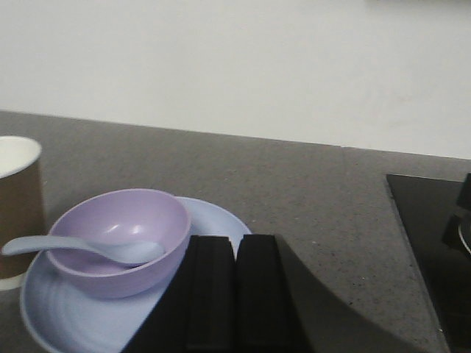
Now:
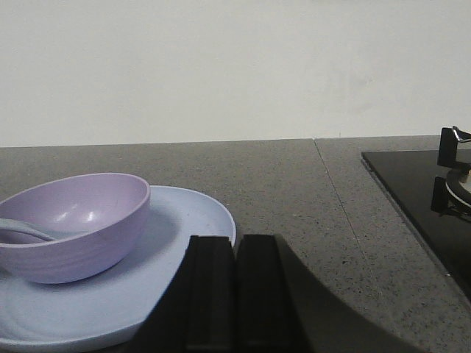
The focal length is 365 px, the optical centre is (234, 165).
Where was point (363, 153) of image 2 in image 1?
[387, 175]
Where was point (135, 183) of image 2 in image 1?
[176, 205]
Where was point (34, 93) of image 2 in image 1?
[83, 70]
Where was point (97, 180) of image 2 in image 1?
[143, 195]
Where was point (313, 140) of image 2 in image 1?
[342, 149]
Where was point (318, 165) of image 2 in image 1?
[342, 183]
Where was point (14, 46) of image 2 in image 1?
[66, 24]
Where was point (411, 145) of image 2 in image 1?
[436, 170]
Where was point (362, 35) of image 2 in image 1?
[408, 53]
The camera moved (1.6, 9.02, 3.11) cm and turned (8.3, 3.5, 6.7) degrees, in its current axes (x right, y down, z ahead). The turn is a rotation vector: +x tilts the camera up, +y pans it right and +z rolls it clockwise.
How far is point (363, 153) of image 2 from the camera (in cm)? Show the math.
In image 1: (387, 175)
Lens distortion: small
Without the rotation = (387, 175) rotated by (-8.3, -3.5, -6.7) degrees = (366, 211)
Disparity in y = 211 - 153 = 58 px
Pixels from centre = 211 - 165 = 46 px
Depth = (focal length * move down - pixels from centre * move ahead) / disparity = (365 * 9.02 - 46 * 3.11) / 58 = (3292.3 - 143.06) / 58 = 3149.24 / 58 = 54.3 cm
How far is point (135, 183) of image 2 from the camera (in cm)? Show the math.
In image 1: (176, 205)
Lens distortion: small
Without the rotation = (176, 205) rotated by (-8.3, -3.5, -6.7) degrees = (159, 269)
Disparity in y = 269 - 183 = 86 px
Pixels from centre = 269 - 165 = 104 px
Depth = (focal length * move down - pixels from centre * move ahead) / disparity = (365 * 9.02 - 104 * 3.11) / 86 = (3292.3 - 323.44) / 86 = 2968.86 / 86 = 34.5 cm
